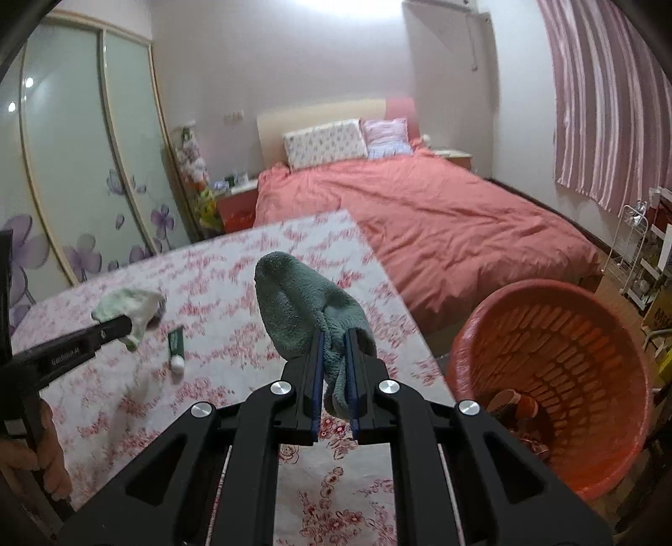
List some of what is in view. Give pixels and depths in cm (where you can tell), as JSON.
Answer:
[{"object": "white cap", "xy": [178, 365], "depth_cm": 21.8}, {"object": "dark green cloth", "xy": [303, 311], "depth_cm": 12.2}, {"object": "orange basket", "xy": [555, 378]}, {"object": "white rack", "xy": [639, 252]}]

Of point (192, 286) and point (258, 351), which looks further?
point (192, 286)

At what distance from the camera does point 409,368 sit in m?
0.202

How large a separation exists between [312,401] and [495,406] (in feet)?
1.383

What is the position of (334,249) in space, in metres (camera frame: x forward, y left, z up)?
(0.381, 0.003, 0.036)

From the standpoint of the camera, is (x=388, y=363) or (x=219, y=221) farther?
(x=219, y=221)

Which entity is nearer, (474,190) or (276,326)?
(276,326)

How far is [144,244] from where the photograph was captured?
146.3cm

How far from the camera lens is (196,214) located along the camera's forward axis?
2183 millimetres

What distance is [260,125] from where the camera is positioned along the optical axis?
193.2 cm

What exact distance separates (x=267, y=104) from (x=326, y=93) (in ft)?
1.745

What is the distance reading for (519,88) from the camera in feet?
5.436

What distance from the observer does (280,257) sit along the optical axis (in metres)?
0.142

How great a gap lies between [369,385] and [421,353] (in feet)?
0.519

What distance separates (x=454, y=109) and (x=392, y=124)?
0.849 metres

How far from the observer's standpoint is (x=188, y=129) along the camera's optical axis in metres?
1.735

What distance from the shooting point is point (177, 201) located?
1999 millimetres

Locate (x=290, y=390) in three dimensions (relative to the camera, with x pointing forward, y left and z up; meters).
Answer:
(0.069, 0.013, -0.034)
